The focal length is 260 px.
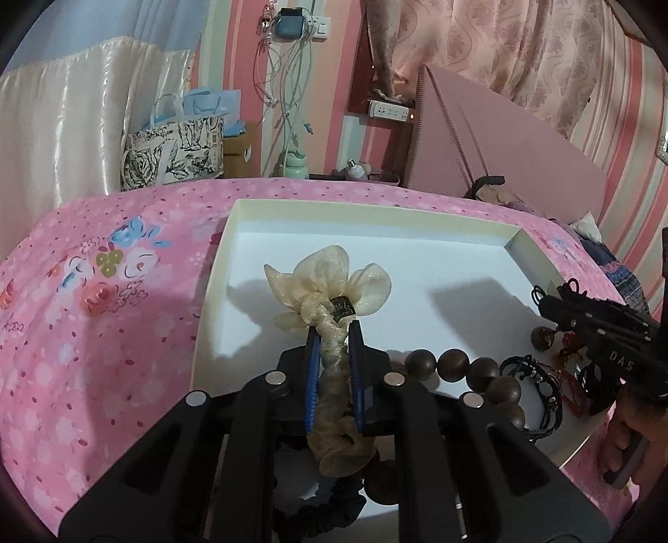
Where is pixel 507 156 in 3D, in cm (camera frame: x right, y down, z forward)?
(76.7, -48.7, 86.9)

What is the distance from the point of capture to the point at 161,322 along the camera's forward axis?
137mm

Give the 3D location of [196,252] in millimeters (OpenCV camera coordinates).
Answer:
(-110, -11, 188)

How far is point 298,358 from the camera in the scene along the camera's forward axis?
0.10 metres

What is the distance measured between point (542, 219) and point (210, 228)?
59.7 centimetres

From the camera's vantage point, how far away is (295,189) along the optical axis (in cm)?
28.1

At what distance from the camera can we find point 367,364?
3.47 inches

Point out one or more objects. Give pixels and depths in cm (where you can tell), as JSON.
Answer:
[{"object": "cream organza scrunchie", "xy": [330, 284], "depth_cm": 11.8}, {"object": "pink flowered bedspread", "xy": [91, 317]}, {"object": "shallow white tray", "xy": [216, 293], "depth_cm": 14.0}]

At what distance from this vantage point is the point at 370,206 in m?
0.22

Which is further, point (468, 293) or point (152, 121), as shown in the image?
point (152, 121)

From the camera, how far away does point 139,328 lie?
0.13 metres

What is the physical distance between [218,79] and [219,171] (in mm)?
433

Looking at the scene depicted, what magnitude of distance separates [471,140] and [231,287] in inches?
39.57

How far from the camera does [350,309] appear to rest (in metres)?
0.12

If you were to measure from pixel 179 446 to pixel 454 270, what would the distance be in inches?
9.40

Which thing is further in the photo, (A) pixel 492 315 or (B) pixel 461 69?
(B) pixel 461 69

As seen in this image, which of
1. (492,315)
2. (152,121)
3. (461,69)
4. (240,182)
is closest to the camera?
(492,315)

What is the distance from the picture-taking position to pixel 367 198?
288mm
